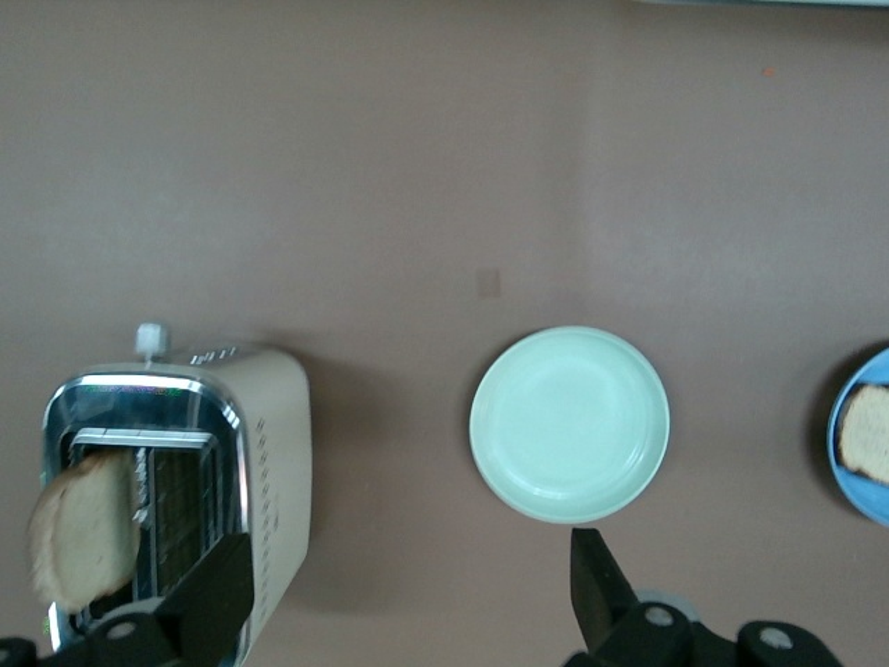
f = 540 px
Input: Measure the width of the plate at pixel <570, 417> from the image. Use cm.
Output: It measures about 20.0 cm.
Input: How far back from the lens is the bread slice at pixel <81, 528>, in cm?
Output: Roughly 37.1 cm from the viewpoint.
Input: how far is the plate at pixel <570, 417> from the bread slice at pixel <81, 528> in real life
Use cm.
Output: Looks like 42.5 cm.
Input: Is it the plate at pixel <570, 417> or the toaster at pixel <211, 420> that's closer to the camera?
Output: Closer: the toaster
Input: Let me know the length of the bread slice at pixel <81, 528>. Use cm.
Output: About 10.0 cm, I think.
